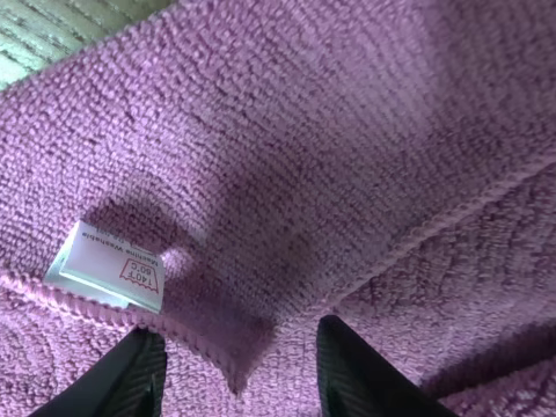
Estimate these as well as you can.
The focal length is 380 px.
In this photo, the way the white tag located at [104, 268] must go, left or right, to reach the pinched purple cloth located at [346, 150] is right.
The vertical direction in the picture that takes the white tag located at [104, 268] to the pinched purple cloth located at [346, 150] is up.
